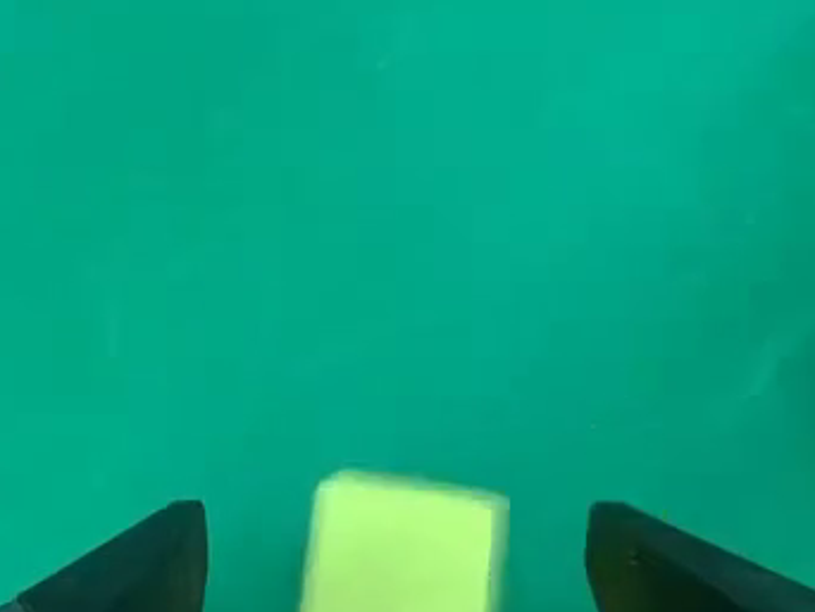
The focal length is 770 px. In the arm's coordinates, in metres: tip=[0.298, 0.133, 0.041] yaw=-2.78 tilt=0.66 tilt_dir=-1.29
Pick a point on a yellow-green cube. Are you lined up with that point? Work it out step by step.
Yellow-green cube: at (396, 579)
Going straight down, the gripper lands at: (382, 561)
Offset right in the image ≈ 0.002 m
Offset up in the image ≈ -0.003 m
Image right, in the arm's axes = (cos(yaw), sin(yaw)) = (cos(-2.78), sin(-2.78)) = (-0.935, -0.354)
Image up, in the arm's axes = (-sin(yaw), cos(yaw)) = (0.354, -0.935)
Move = offset right × image right + offset up × image up = 0.002 × (-0.935, -0.354) + (-0.003) × (0.354, -0.935) = (-0.003, 0.002) m
Target = tip + move = (0.298, 0.133) + (-0.003, 0.002) = (0.295, 0.135) m
Length of the move = √((-0.003)² + 0.002²) = 0.004 m
Lined up (within 0.02 m)? 0.004 < 0.02, so yes
